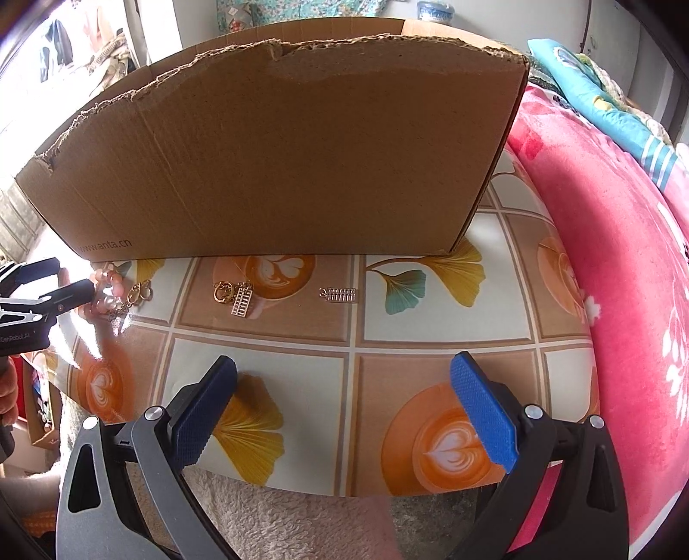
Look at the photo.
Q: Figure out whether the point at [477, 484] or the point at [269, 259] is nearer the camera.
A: the point at [477, 484]
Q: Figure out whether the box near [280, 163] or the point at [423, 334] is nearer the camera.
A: the box near [280, 163]
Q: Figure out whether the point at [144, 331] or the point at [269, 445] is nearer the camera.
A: the point at [269, 445]
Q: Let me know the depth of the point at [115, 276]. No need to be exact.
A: 150 mm
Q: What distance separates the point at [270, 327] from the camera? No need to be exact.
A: 131 mm
